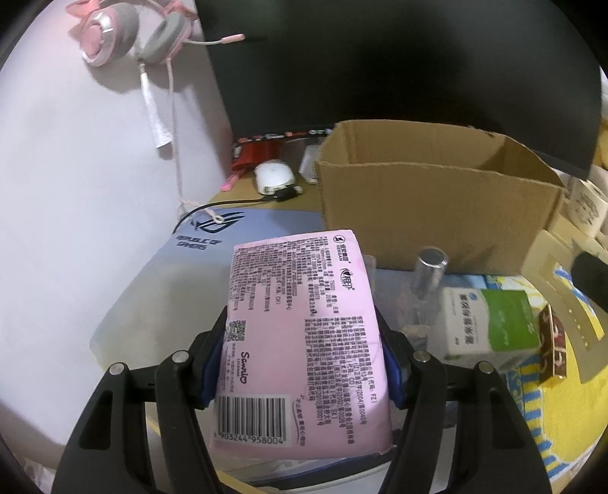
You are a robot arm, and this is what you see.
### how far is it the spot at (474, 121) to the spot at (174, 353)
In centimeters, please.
Somewhere around 35.9 centimeters.

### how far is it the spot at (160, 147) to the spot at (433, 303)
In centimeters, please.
Somewhere around 42.6 centimeters.

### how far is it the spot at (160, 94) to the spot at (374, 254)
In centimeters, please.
Somewhere around 41.8 centimeters.

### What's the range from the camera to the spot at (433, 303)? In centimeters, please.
Estimated at 13.3 centimeters.

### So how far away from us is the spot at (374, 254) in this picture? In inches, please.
Depth: 7.9 inches.

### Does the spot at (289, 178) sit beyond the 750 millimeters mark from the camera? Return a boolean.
False

